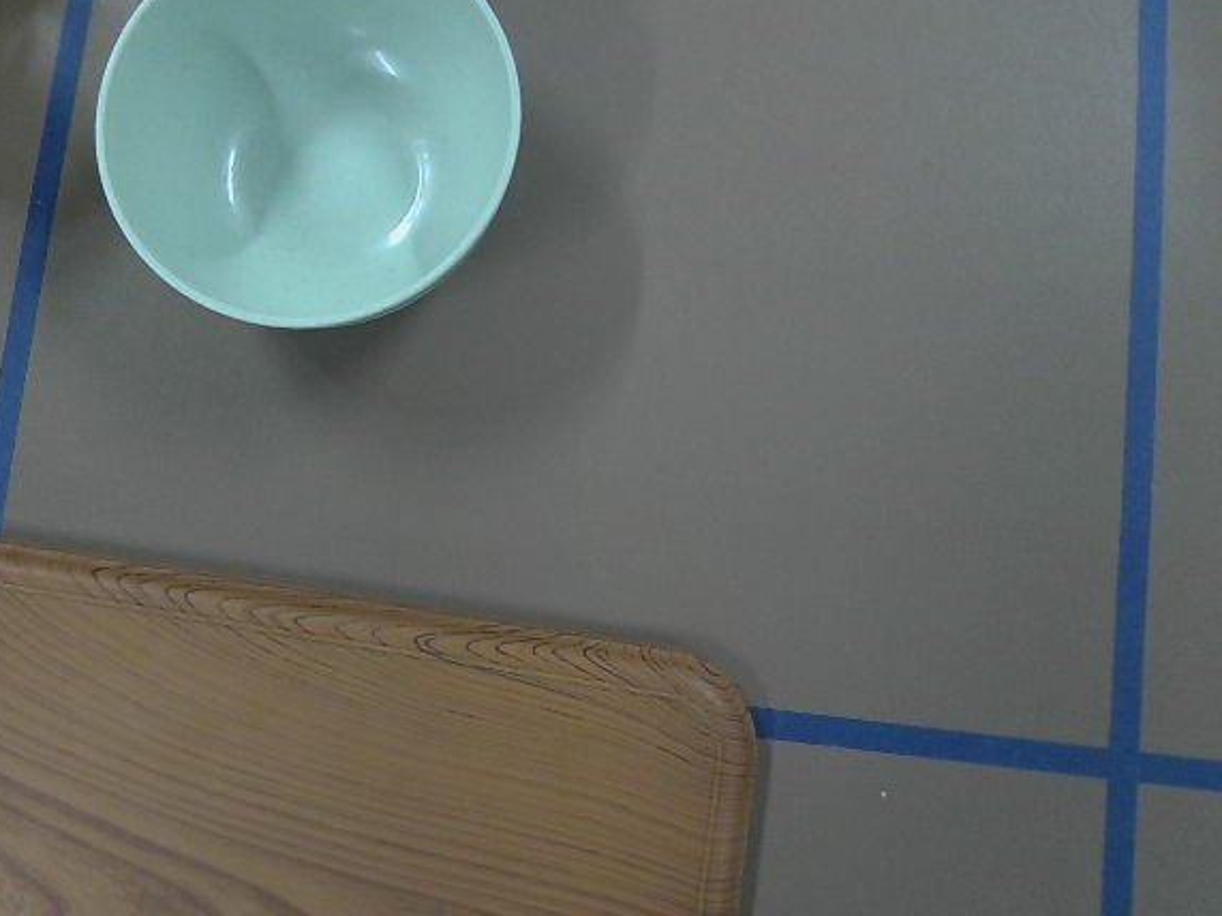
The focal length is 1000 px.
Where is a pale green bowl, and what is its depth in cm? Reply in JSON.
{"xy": [307, 118], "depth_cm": 36.3}
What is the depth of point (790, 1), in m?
0.37
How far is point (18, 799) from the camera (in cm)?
33.4
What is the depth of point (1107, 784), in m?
0.33
